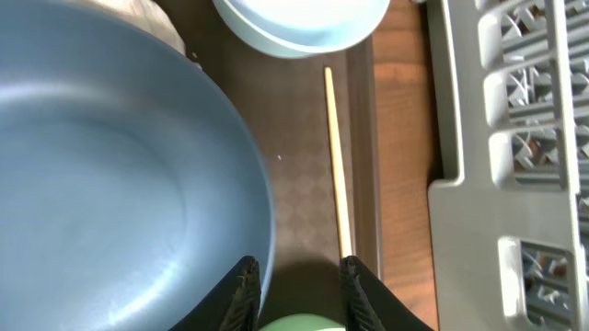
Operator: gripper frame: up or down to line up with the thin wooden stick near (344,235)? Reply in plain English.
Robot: In the end effector's frame, pointing straight at the thin wooden stick near (344,235) requires the gripper to move down.
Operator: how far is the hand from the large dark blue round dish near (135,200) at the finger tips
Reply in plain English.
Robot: From the end effector fingertips to the large dark blue round dish near (135,200) it is 12.2 centimeters.
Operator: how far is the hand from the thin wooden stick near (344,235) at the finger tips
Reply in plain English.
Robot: From the end effector fingertips to the thin wooden stick near (344,235) it is 13.3 centimeters.
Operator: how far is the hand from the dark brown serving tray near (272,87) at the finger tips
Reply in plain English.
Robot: From the end effector fingertips to the dark brown serving tray near (272,87) it is 13.9 centimeters.
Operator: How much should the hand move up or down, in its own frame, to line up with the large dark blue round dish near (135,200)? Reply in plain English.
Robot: In the tool frame, the vertical correction needed to align with the large dark blue round dish near (135,200) is 2.2 centimeters down.
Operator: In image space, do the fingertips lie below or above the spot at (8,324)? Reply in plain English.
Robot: In the photo, the fingertips are above the spot at (8,324).
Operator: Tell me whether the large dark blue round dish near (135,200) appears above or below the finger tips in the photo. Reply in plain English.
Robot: The large dark blue round dish near (135,200) appears above the finger tips in the photo.
